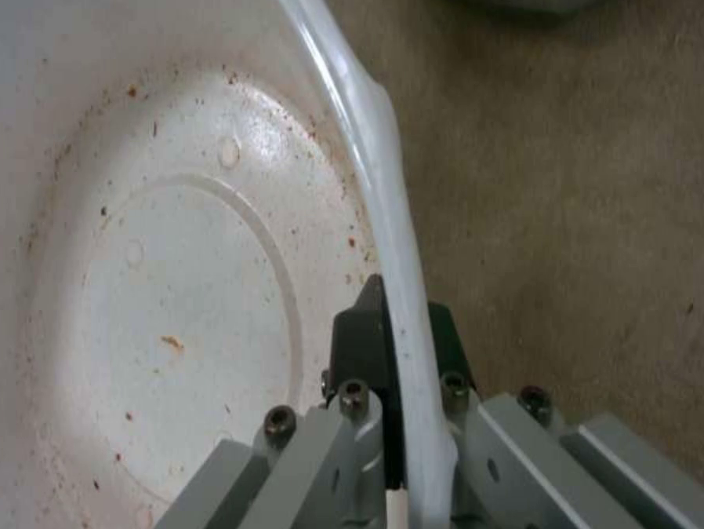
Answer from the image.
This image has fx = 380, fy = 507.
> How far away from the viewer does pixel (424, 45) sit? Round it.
around 69 cm
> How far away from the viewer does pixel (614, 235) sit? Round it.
around 60 cm
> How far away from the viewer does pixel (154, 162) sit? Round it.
around 19 cm
